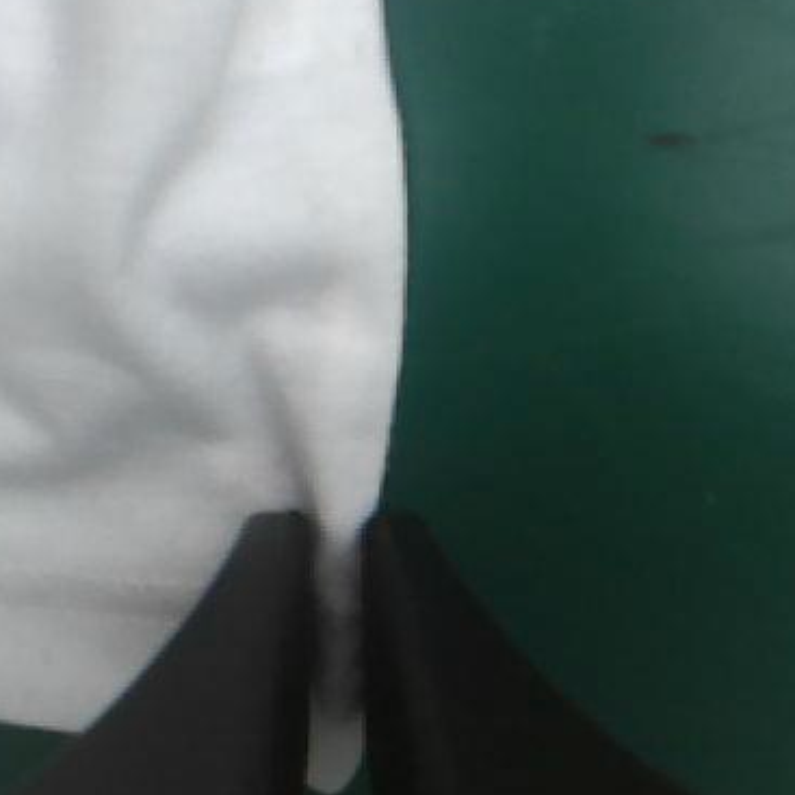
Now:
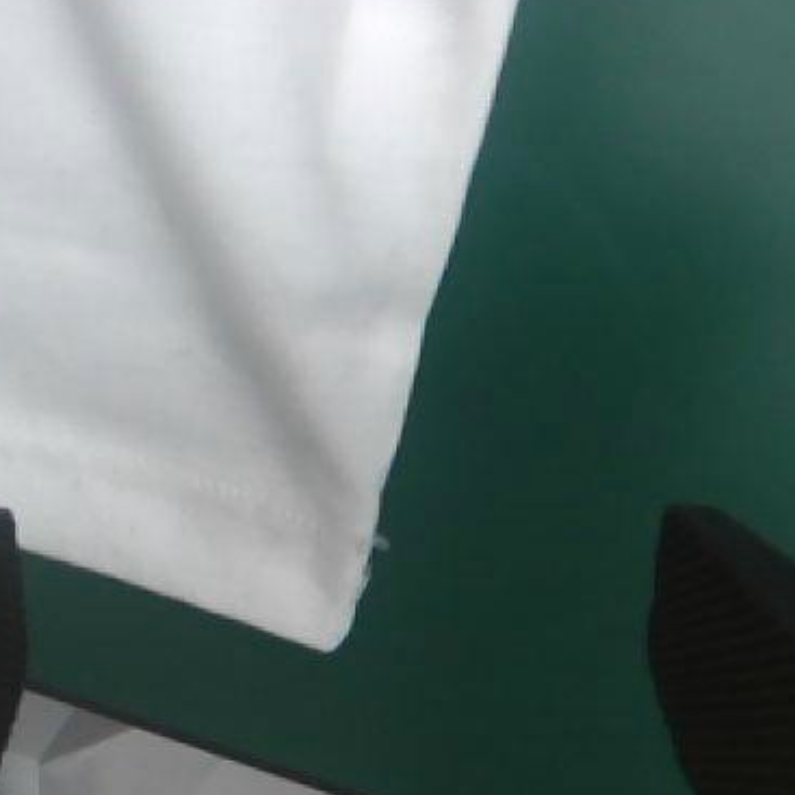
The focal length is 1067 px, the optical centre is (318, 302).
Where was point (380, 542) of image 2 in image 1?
out of view
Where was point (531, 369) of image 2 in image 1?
out of view
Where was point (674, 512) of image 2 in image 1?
on the gripper
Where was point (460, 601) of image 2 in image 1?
out of view
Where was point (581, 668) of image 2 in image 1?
out of view
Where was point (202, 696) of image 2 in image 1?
out of view
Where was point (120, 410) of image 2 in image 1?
out of view
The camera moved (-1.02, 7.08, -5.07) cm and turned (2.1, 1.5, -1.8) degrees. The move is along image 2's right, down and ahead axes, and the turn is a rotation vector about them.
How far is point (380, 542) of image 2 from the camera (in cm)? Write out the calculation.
Match in image 1: out of view, so can't triangulate
Depth by eye ≈ 18.3 cm
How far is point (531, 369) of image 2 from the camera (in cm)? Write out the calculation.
Match in image 1: out of view, so can't triangulate
Depth by eye ≈ 16.9 cm
